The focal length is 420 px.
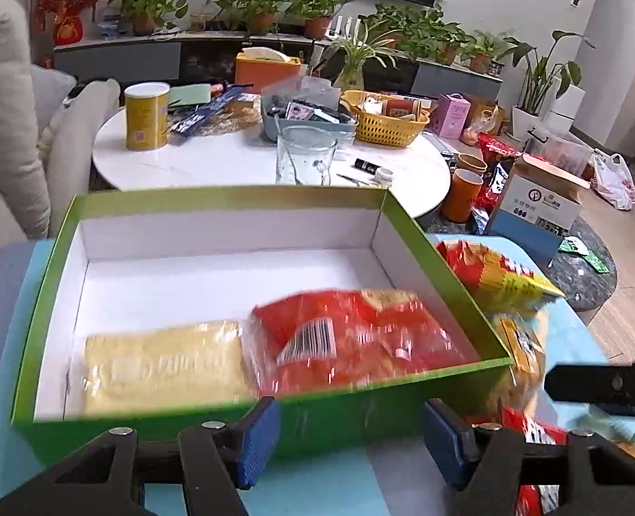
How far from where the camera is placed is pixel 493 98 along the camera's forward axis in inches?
101.18

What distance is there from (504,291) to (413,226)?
90 millimetres

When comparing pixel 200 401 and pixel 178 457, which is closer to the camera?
pixel 178 457

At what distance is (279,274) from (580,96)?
10.840 ft

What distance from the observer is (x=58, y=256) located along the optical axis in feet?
0.821

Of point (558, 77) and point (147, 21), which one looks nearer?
point (147, 21)

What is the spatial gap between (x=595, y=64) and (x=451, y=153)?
332.1 cm

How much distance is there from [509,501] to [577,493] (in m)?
0.014

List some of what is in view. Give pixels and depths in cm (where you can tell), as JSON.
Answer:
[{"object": "round white table", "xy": [236, 162], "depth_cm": 73.9}, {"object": "glass jug", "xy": [305, 154]}, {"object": "yellow can", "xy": [146, 117], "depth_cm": 69.9}, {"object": "yellow basket", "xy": [385, 120], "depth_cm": 86.1}]

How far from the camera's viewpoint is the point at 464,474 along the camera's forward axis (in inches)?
3.41

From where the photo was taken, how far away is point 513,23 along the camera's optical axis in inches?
95.00

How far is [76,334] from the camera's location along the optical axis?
273 millimetres

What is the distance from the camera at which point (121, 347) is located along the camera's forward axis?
0.785 ft

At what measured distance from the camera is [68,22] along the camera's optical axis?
1613mm

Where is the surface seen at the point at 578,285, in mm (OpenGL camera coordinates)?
(560, -46, -787)

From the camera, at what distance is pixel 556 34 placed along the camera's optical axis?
7.145 ft

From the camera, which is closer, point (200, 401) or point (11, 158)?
point (200, 401)

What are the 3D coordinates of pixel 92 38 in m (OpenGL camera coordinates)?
(-1.183, 1.181, -1.768)
